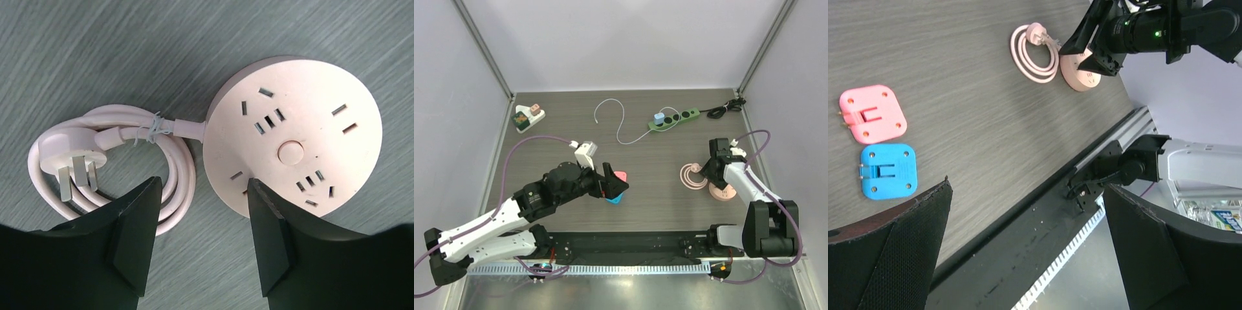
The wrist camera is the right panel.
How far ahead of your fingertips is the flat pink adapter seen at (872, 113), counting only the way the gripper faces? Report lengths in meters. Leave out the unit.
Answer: 0.147
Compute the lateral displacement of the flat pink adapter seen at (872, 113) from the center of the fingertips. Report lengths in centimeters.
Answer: 18.6 to the left
